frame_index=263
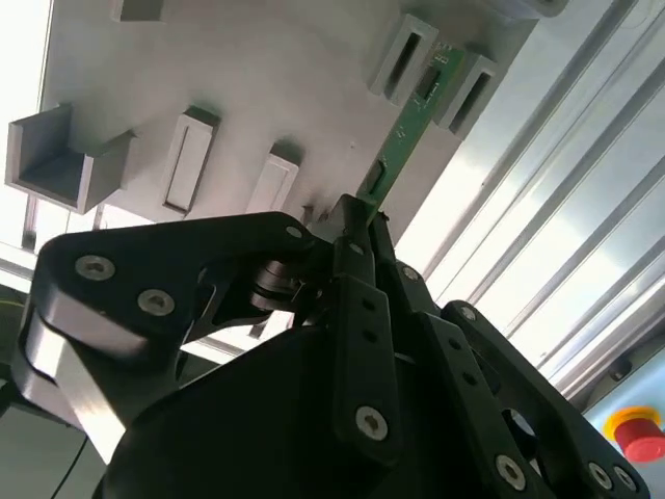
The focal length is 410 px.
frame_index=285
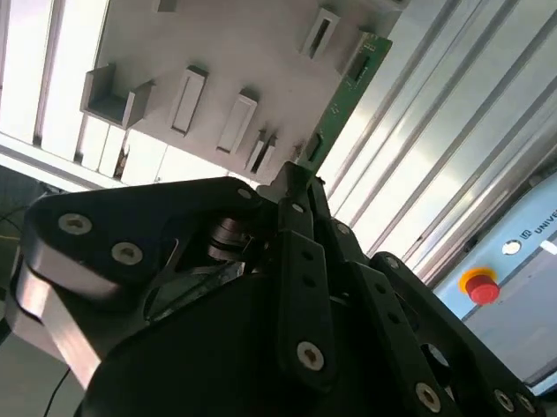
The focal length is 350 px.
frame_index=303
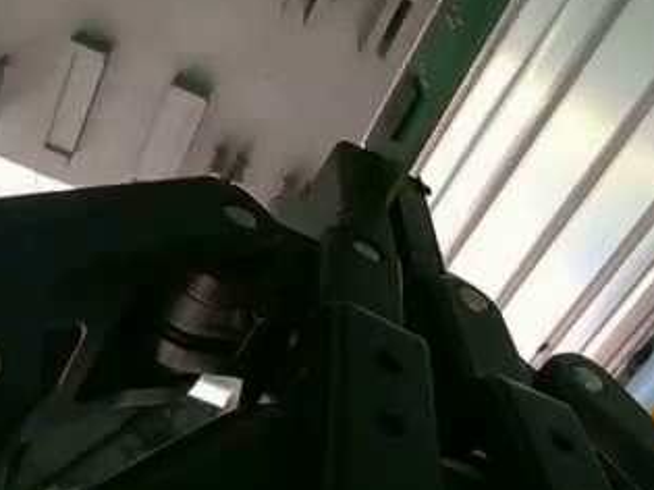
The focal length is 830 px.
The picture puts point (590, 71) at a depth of 0.373 metres.
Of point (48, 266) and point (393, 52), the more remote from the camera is point (393, 52).
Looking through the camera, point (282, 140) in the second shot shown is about 0.317 metres away.
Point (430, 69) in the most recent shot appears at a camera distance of 0.167 metres.
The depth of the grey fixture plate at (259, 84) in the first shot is 0.203 metres.
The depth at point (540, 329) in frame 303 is 0.445 metres.
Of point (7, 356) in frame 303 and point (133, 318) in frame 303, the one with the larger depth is point (133, 318) in frame 303.
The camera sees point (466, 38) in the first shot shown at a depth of 0.192 metres.
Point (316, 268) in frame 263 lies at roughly 0.117 metres from the camera.
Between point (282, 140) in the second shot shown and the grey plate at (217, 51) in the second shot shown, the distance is 0.092 metres.
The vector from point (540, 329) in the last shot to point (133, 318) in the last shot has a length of 0.366 metres.
